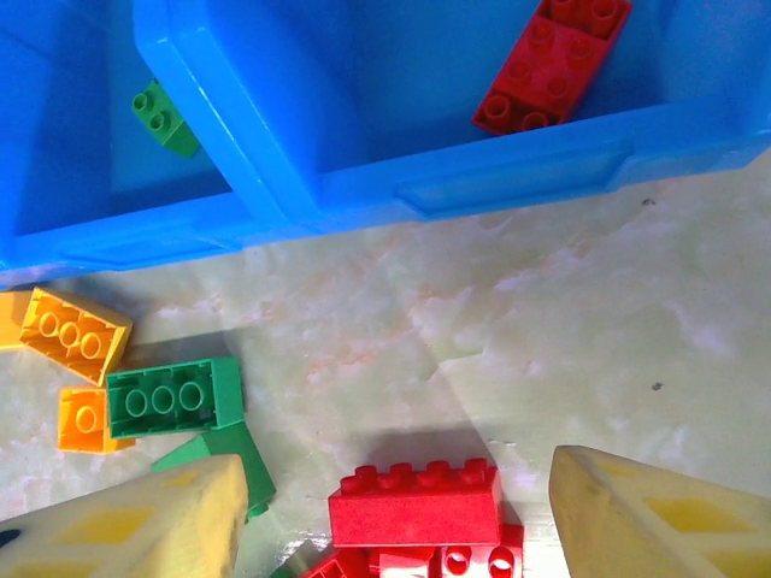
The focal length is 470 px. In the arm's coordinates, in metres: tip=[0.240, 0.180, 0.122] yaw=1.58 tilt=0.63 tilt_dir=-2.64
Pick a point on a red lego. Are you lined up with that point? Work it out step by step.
Red lego: pixel (437, 506)
Where the gripper would land, going straight down: (482, 402)
Error right in the picture ≈ -0.013 m
Error up in the picture ≈ -0.033 m
Picture right, in the arm's axes = (cos(yaw), sin(yaw)) = (cos(1.58), sin(1.58)) = (-0.009, 1.000)
Picture up, in the arm's axes = (-sin(yaw), cos(yaw)) = (-1.000, -0.009)
Move = error right × picture right + error up × picture up = -0.013 × (-0.009, 1.000) + (-0.033) × (-1.000, -0.009) = (0.033, -0.013) m
New position = tip + move = (0.240, 0.180) + (0.033, -0.013) = (0.273, 0.167) m
Length of the move = √(0.033² + (-0.013)²) = 0.035 m
Lined up (within 0.02 m)? 0.035 ≥ 0.02, so no
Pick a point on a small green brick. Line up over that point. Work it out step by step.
Small green brick: pixel (190, 396)
Where the gripper would land, going straight down: (482, 402)
Error right in the picture ≈ -0.132 m
Error up in the picture ≈ 0.003 m
Picture right, in the arm's axes = (cos(yaw), sin(yaw)) = (cos(1.58), sin(1.58)) = (-0.009, 1.000)
Picture up, in the arm's axes = (-sin(yaw), cos(yaw)) = (-1.000, -0.009)
Move = error right × picture right + error up × picture up = -0.132 × (-0.009, 1.000) + 0.003 × (-1.000, -0.009) = (-0.002, -0.132) m
New position = tip + move = (0.240, 0.180) + (-0.002, -0.132) = (0.238, 0.048) m
Length of the move = √((-0.002)² + (-0.132)²) = 0.132 m
Lined up before moving (within 0.02 m)? 0.132 ≥ 0.02, so no
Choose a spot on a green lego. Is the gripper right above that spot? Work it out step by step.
Green lego: pixel (153, 107)
Where the gripper would land, going straight down: (482, 402)
Error right in the picture ≈ -0.153 m
Error up in the picture ≈ 0.146 m
Picture right, in the arm's axes = (cos(yaw), sin(yaw)) = (cos(1.58), sin(1.58)) = (-0.009, 1.000)
Picture up, in the arm's axes = (-sin(yaw), cos(yaw)) = (-1.000, -0.009)
Move = error right × picture right + error up × picture up = -0.153 × (-0.009, 1.000) + 0.146 × (-1.000, -0.009) = (-0.145, -0.154) m
New position = tip + move = (0.240, 0.180) + (-0.145, -0.154) = (0.095, 0.026) m
Length of the move = √((-0.145)² + (-0.154)²) = 0.212 m
Lined up (within 0.02 m)? 0.212 ≥ 0.02, so no
